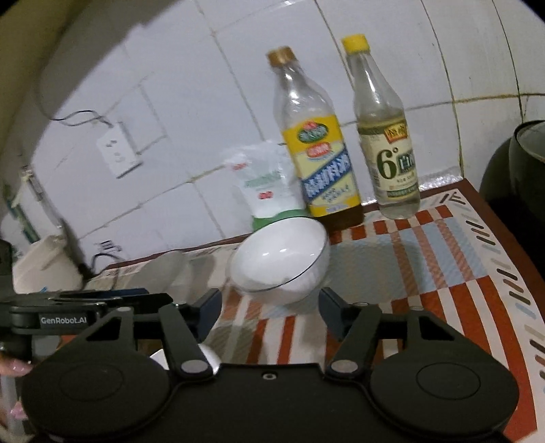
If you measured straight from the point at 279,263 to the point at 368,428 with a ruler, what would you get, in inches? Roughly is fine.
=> My estimate is 11 in.
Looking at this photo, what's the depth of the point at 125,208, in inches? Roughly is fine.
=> It's 20 in away.
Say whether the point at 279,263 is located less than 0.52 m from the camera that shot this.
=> Yes.
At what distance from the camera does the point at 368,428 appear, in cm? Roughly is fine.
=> The point at 368,428 sits about 4 cm away.
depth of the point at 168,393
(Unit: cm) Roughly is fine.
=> The point at 168,393 sits about 5 cm away.
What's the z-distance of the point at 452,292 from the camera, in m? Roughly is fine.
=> Close to 0.20 m.
